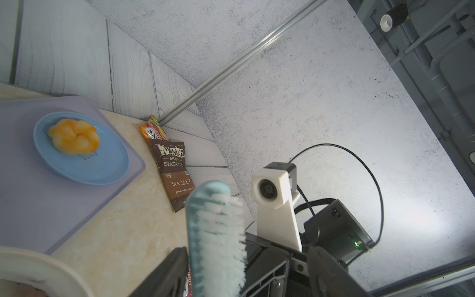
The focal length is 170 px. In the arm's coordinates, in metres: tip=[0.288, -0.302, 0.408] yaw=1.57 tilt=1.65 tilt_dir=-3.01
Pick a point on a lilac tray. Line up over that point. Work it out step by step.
Lilac tray: at (48, 205)
Where the gripper would land: below the picture
Offset right in the picture ≈ -0.111 m
Offset up in the picture ≈ 0.200 m
Picture right, in the arm's axes = (cos(yaw), sin(yaw)) = (cos(1.57), sin(1.57)) = (0.001, 1.000)
Picture up, in the arm's axes = (-sin(yaw), cos(yaw)) = (-1.000, 0.001)
Move = offset right × picture right + offset up × picture up = -0.111 × (0.001, 1.000) + 0.200 × (-1.000, 0.001) = (-0.200, -0.111) m
New position = tip + move = (0.288, -0.302) + (-0.200, -0.111) = (0.088, -0.413) m
Length of the move = √((-0.200)² + (-0.111)²) = 0.229 m
Already lined up (within 0.02 m)? 0.229 ≥ 0.02, so no
